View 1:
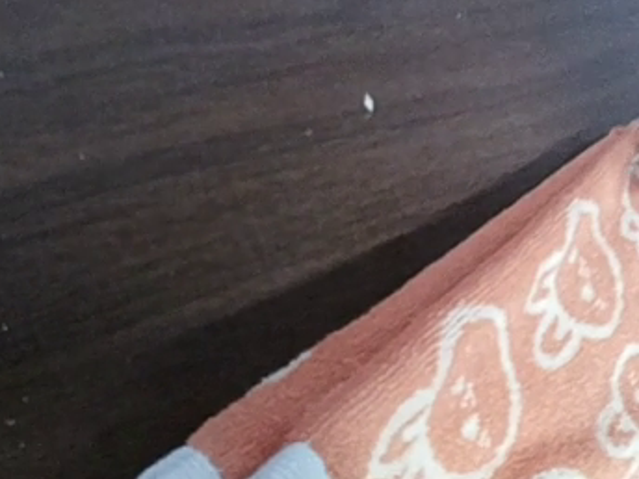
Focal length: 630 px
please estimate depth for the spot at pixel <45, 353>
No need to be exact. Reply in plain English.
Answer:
That's 12 centimeters.
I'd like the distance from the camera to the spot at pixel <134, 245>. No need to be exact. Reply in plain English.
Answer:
14 centimeters or so.
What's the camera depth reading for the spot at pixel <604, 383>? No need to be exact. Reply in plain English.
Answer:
The camera is 19 centimeters from the spot at pixel <604, 383>.
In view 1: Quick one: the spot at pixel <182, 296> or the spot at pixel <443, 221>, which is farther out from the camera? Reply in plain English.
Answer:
I think the spot at pixel <443, 221>.
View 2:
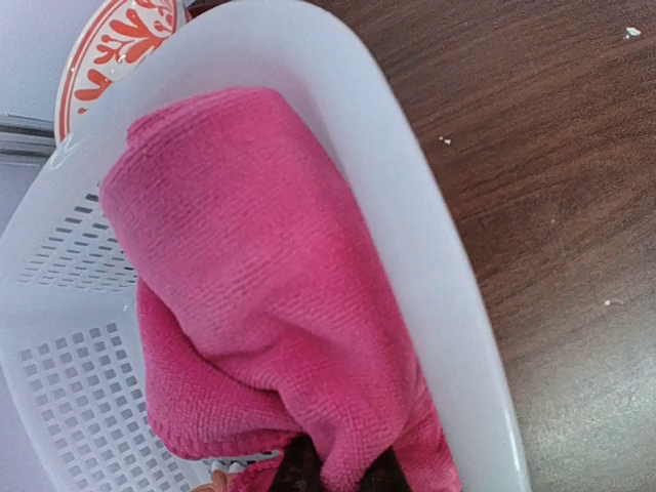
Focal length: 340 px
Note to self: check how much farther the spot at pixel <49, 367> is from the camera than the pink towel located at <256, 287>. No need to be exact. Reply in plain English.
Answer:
Roughly 10 centimeters.
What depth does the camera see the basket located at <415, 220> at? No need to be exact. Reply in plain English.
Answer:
Around 5 centimeters.
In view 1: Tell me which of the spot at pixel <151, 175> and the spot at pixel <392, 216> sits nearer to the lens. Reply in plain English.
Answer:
It looks like the spot at pixel <151, 175> is nearer.
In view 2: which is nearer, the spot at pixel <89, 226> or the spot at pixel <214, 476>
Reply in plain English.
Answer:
The spot at pixel <89, 226> is nearer the lens.
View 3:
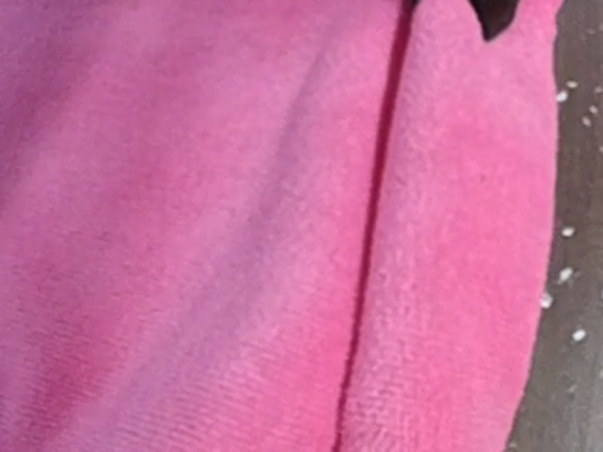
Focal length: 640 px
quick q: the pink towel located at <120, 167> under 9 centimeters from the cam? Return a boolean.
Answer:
False
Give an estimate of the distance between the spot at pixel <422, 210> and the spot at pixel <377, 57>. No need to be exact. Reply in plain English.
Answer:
Roughly 4 centimeters.
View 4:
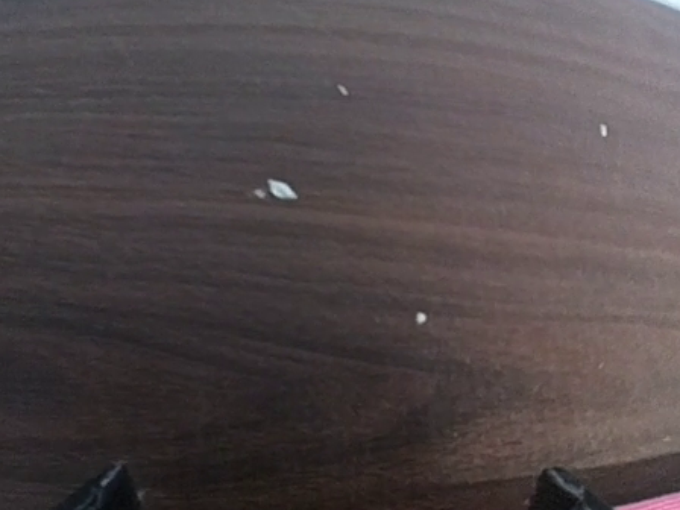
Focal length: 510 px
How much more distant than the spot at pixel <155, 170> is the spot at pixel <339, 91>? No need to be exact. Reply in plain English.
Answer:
That's about 3 centimeters.
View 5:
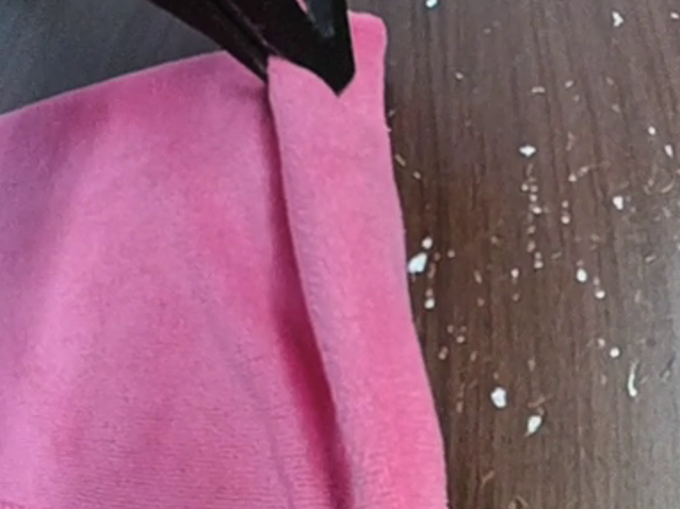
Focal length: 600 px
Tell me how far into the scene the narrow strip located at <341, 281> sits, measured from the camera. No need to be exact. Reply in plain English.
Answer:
The depth is 12 centimeters.
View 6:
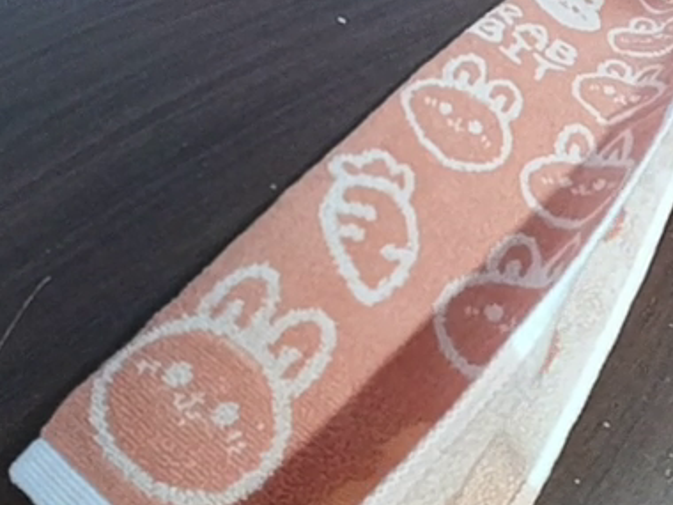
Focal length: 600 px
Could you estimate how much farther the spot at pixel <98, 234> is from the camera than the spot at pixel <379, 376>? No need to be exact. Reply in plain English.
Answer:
3 centimeters farther.
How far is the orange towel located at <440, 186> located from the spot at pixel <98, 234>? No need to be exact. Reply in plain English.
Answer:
13 centimeters or so.
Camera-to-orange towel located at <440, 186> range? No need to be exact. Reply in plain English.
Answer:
It's 22 centimeters away.
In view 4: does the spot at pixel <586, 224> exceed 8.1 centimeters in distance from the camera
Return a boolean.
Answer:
True
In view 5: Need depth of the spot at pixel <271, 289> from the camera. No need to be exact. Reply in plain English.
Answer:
Roughly 14 centimeters.
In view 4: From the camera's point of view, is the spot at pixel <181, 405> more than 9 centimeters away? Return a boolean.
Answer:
True
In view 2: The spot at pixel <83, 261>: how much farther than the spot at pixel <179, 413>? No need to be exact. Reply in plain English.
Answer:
My estimate is 8 centimeters.
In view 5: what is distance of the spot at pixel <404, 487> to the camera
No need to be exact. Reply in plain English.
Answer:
About 10 centimeters.
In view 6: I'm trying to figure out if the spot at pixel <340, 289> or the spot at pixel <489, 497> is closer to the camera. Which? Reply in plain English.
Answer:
The spot at pixel <489, 497> is closer to the camera.
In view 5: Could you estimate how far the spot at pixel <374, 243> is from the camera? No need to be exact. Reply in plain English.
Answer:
I'd estimate 13 centimeters.
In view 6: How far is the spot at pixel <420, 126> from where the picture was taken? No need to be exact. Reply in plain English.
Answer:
Its depth is about 23 centimeters.
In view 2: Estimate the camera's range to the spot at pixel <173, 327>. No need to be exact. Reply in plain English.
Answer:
Looks like 8 centimeters.
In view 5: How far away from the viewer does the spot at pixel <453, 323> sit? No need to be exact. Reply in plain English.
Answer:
It's about 14 centimeters away.
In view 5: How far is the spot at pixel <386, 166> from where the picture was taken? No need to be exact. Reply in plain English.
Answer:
About 15 centimeters from the camera.
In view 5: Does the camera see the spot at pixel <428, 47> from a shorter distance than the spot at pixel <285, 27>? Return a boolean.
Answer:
False
